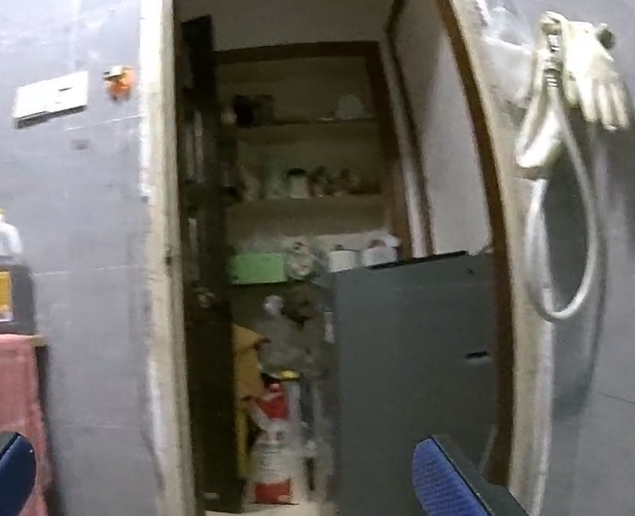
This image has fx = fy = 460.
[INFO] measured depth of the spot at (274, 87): 7.3 feet
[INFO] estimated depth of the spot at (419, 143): 6.5 feet
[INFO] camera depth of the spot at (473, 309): 4.0 feet
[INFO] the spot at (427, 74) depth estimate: 5.6 feet
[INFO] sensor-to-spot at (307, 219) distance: 7.1 feet
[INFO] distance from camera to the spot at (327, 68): 7.4 feet
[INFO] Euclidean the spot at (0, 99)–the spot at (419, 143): 5.4 feet
